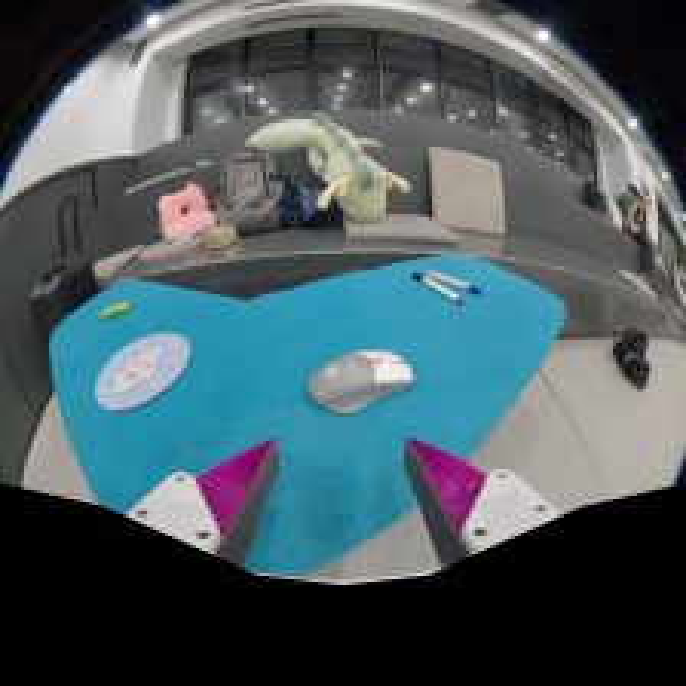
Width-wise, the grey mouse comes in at 6.0 cm.
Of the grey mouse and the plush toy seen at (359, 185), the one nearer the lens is the grey mouse.
